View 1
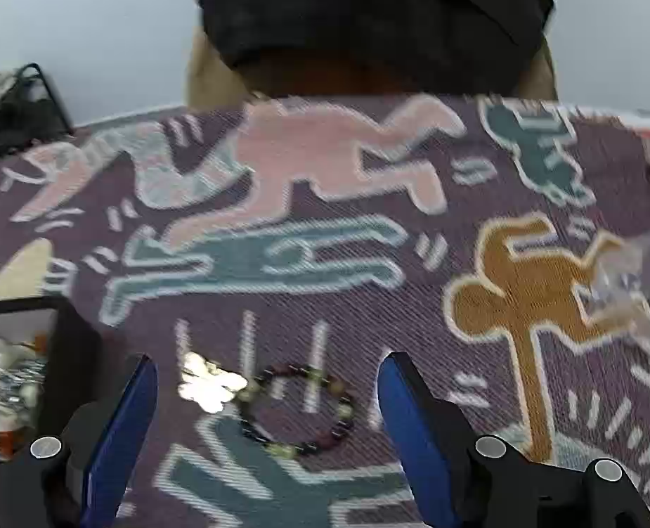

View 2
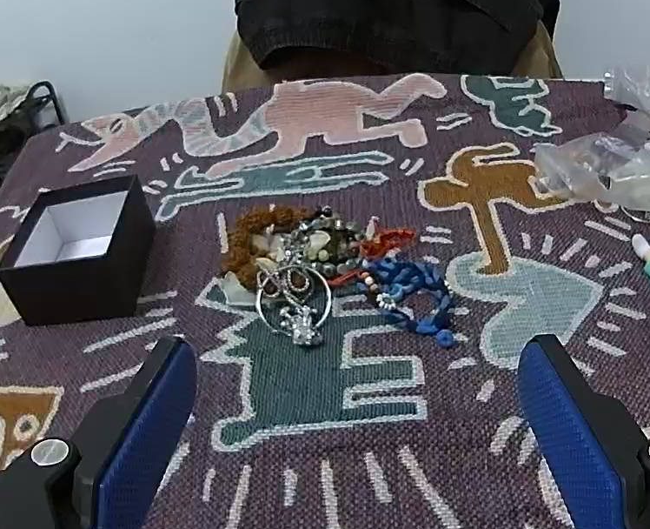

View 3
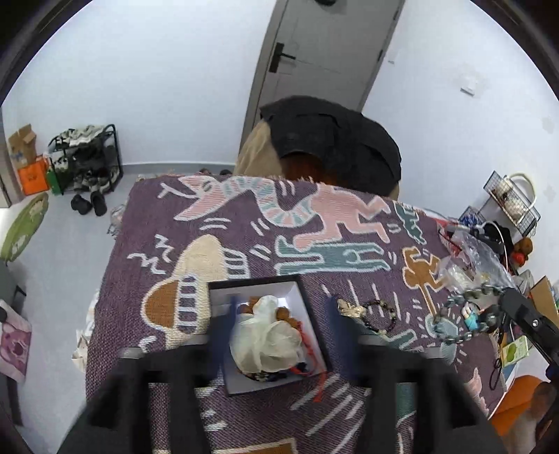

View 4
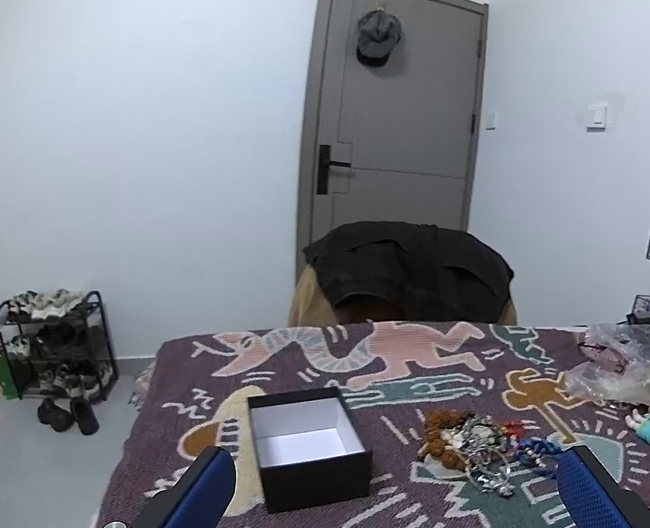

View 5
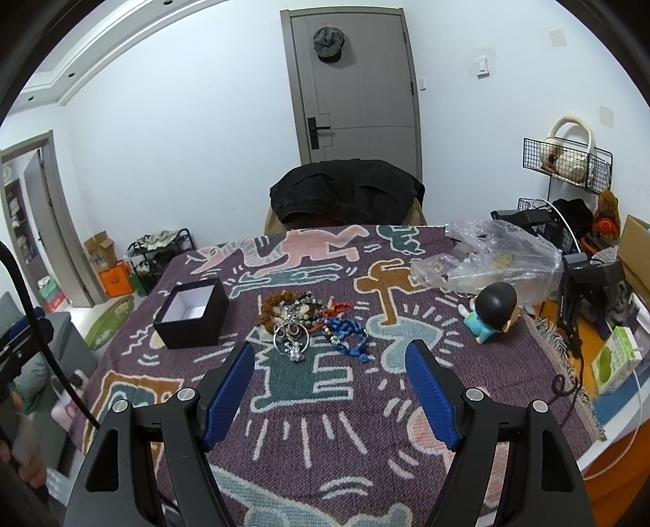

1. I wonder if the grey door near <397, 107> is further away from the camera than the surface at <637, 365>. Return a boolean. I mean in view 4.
true
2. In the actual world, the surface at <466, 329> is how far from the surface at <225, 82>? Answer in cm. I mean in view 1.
43.5 cm
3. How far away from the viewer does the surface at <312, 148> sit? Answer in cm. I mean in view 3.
52.0 cm
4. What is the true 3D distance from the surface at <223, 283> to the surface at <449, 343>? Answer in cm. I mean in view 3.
41.3 cm
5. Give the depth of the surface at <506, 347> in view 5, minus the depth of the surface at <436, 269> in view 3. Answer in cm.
-11.6 cm
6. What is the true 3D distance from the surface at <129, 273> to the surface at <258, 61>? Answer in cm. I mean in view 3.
146.4 cm
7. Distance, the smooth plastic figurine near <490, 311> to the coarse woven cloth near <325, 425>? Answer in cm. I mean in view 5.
24.1 cm
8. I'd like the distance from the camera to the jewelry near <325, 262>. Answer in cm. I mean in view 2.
38.4 cm
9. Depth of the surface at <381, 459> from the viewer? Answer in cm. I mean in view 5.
19.9 cm
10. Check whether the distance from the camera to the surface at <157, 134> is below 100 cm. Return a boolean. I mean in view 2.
true
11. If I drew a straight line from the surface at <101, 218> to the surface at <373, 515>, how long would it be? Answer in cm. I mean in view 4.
183.2 cm
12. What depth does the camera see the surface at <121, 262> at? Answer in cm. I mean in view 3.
23.8 cm
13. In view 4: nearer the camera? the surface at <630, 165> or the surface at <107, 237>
the surface at <630, 165>
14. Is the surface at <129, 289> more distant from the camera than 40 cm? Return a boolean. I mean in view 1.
false
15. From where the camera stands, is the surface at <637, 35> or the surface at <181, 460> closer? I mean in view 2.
the surface at <181, 460>
